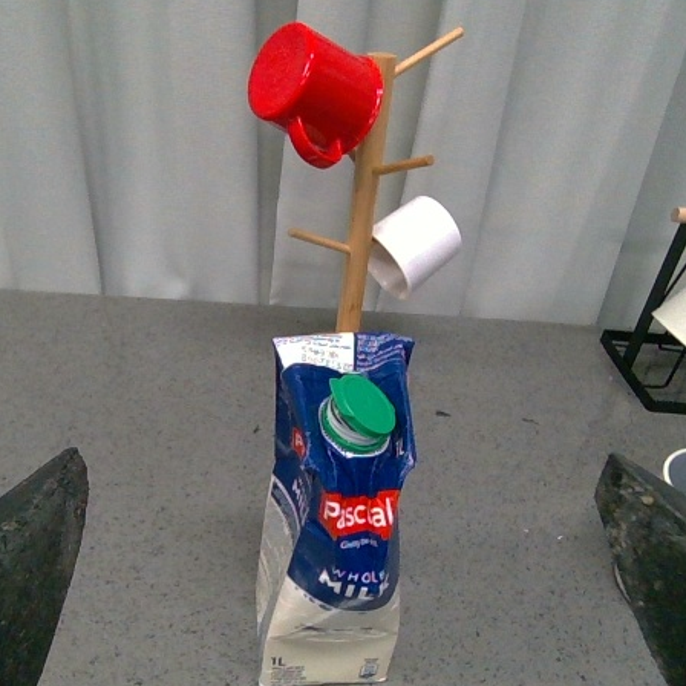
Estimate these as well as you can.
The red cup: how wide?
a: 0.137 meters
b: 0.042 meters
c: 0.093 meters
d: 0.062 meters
c
